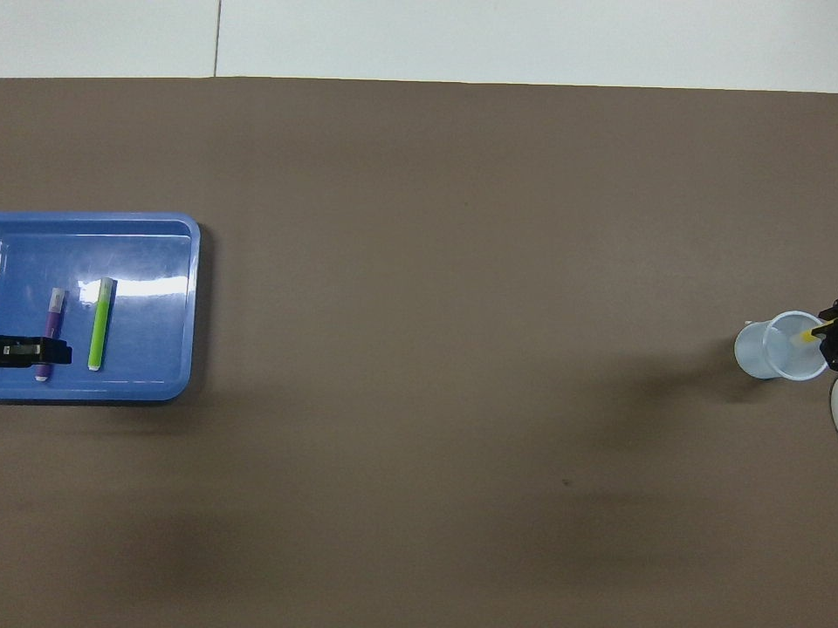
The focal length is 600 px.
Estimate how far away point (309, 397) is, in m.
0.861
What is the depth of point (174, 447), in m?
0.845
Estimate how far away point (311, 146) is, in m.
0.923
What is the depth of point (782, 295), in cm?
89.3
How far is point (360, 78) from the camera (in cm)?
93.2
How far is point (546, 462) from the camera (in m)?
0.852
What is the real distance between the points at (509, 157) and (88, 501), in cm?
78.0
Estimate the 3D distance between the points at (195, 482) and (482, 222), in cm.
55.5
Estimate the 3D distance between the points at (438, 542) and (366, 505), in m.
0.114
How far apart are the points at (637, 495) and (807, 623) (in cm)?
28.3
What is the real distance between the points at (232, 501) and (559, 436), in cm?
47.1
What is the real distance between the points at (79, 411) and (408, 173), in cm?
58.6
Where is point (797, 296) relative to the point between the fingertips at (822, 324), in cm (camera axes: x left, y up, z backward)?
-7.3, 3.8, -18.5
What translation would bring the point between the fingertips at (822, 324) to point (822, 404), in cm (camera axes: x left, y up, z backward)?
-9.4, -11.8, -15.7
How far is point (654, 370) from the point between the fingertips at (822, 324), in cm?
23.5
